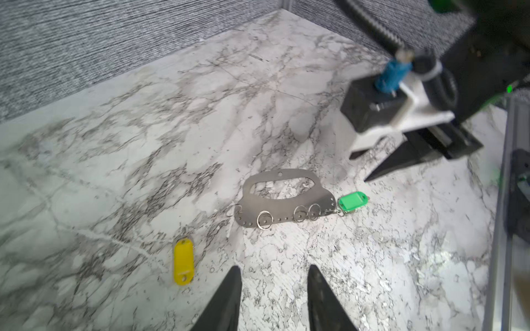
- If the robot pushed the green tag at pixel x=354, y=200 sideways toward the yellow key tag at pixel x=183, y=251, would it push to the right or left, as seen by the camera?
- left
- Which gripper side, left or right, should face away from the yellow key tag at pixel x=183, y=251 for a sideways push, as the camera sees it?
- right
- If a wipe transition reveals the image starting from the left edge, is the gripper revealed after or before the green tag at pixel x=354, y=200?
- before
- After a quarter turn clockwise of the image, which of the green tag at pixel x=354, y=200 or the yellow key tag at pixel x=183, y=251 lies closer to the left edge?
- the yellow key tag
